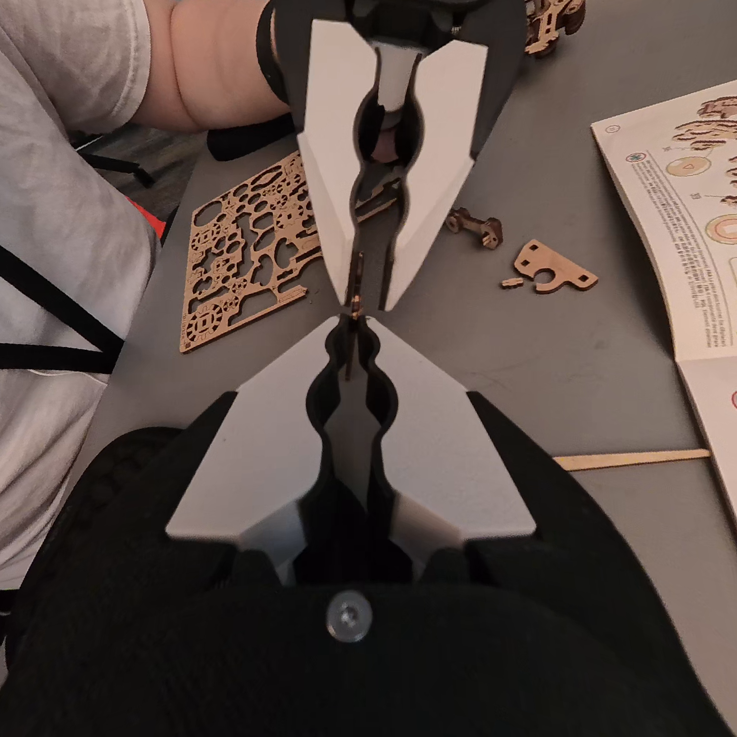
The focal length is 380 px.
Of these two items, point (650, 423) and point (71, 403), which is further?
point (71, 403)

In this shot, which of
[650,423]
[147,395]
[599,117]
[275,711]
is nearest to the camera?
[275,711]

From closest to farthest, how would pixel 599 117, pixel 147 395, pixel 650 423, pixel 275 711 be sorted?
pixel 275 711, pixel 650 423, pixel 599 117, pixel 147 395

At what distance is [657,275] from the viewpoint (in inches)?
5.97

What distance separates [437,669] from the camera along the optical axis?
48mm

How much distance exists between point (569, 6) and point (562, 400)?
24.2 centimetres

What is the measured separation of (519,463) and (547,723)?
0.133 ft

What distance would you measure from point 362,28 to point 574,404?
0.165 metres

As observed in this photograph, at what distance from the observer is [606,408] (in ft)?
0.487

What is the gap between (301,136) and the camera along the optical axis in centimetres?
13.7

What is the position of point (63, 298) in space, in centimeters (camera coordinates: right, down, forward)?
(-20.7, -4.9, 25.0)

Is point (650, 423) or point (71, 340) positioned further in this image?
point (71, 340)

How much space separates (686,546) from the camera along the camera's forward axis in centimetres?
12.4

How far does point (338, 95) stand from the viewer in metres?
0.135

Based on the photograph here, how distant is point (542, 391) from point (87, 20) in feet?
1.324

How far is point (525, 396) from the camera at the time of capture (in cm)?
16.2

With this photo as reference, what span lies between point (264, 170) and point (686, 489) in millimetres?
356

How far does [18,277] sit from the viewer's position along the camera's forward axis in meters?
0.228

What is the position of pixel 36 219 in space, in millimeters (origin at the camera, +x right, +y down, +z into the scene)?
(-224, -102, 246)

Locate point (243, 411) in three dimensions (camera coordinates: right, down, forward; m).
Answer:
(-0.029, 0.010, 0.089)

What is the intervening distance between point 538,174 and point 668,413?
0.470 ft

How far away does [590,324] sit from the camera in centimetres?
16.4
